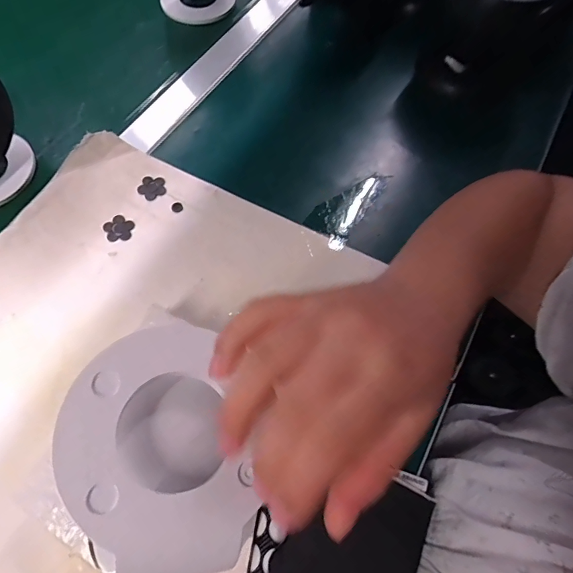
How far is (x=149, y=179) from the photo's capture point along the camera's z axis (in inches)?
15.43

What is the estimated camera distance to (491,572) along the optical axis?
22.8 cm

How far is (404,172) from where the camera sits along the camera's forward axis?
1.376 ft

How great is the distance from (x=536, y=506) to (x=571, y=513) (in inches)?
0.76

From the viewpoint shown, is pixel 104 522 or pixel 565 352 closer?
pixel 104 522

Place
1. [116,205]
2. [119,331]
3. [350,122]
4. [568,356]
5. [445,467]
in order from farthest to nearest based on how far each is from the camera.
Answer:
[350,122]
[116,205]
[119,331]
[445,467]
[568,356]

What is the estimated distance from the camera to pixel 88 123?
0.433 m

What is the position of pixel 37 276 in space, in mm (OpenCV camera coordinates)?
(-213, -8, 347)

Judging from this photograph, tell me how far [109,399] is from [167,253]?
204 mm

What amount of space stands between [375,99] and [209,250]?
26.6 cm

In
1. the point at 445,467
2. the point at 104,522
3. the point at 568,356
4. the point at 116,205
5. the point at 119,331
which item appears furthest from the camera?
the point at 116,205

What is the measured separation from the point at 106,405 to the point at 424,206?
322mm

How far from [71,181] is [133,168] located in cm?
5.8

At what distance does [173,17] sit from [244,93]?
0.150 m

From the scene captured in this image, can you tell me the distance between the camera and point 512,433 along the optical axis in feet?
0.904

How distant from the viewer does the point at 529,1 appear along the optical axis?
411mm

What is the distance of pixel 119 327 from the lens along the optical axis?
33.0cm

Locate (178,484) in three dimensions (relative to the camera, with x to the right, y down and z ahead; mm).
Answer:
(-48, 87, 178)

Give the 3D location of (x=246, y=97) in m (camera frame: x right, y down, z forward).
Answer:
(-0.046, -0.218, 0.468)

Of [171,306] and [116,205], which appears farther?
[116,205]

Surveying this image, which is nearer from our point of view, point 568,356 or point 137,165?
point 568,356

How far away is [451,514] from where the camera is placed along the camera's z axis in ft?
0.863

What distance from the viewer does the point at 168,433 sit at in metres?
0.184
